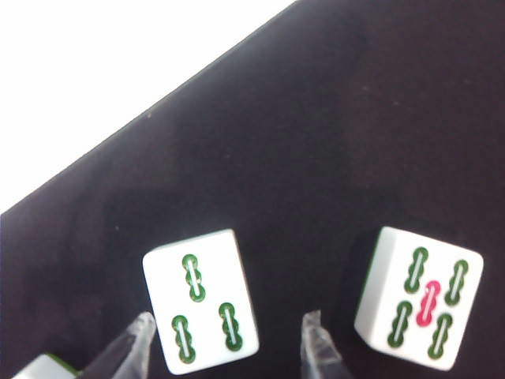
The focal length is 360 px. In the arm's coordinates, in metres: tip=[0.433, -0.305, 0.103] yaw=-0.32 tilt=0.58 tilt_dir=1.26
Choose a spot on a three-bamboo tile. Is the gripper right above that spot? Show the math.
Three-bamboo tile: at (200, 299)
Spot straight below the gripper: (232, 305)
Gap right in the image ~ -0.011 m
Gap up in the image ~ 0.002 m
Image right, in the arm's axes = (cos(yaw), sin(yaw)) = (cos(-0.32), sin(-0.32)) = (0.949, -0.315)
Image up, in the arm's axes = (-sin(yaw), cos(yaw)) = (0.315, 0.949)
Move = gap right * image right + gap up * image up = -0.011 * (0.949, -0.315) + 0.002 * (0.315, 0.949) = (-0.010, 0.005) m
Target = tip + move = (0.433, -0.305) + (-0.010, 0.005) = (0.423, -0.300) m
Distance to move = sqrt((-0.010)**2 + 0.005**2) = 0.011 m
Lined up (within 0.02 m)? 0.011 < 0.02, so yes
